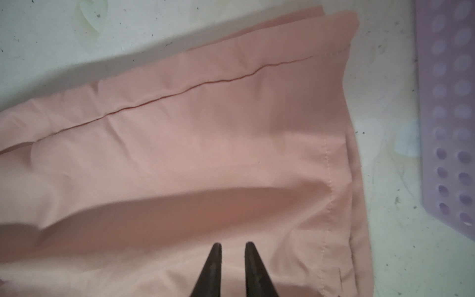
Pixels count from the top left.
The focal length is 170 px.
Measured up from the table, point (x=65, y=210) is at 3.3 cm.
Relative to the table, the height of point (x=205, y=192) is 1.9 cm.
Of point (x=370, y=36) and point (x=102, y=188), point (x=102, y=188) is higher.
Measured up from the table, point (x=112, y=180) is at 2.8 cm.
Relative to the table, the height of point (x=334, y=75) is 0.0 cm.
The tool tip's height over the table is 9.1 cm.
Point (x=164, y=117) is 1.9 cm above the table.
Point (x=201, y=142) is 2.0 cm above the table.
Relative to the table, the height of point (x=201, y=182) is 1.9 cm.
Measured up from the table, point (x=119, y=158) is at 2.7 cm.
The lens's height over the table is 17.3 cm.
